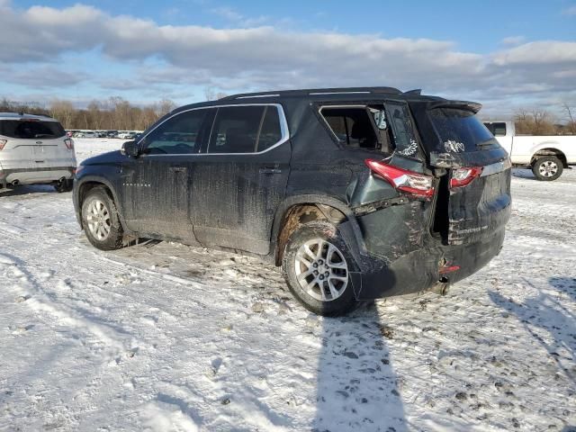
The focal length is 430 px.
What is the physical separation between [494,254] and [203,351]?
267 cm

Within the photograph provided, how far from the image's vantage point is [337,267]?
358 cm

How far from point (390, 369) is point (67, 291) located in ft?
10.3

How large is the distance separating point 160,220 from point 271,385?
2705 millimetres

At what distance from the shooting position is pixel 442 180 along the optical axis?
3.37 meters

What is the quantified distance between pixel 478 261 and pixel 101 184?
14.9ft

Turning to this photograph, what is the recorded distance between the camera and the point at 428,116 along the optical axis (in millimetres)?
3459

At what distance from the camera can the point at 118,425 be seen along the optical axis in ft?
7.85

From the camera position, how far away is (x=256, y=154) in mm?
4078

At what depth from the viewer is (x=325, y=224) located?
143 inches

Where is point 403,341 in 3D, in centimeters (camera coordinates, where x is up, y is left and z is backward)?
(-97, -89, -332)

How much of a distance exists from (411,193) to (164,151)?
2914 millimetres

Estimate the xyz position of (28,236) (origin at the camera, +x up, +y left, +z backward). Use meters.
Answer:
(-0.30, 3.79, -6.28)

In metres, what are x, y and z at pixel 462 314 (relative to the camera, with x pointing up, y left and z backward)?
(-0.87, -1.53, -3.79)

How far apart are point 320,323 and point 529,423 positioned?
1.62 metres

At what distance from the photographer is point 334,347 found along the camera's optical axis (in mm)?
3219

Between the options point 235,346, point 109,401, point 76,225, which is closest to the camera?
point 109,401

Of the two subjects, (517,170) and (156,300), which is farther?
(517,170)

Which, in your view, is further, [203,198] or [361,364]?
[203,198]

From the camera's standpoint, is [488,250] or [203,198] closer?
[488,250]

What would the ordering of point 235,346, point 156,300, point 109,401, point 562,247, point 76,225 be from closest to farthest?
1. point 109,401
2. point 235,346
3. point 156,300
4. point 562,247
5. point 76,225

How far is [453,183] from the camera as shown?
3293 millimetres

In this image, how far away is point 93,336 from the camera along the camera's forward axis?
3.33m
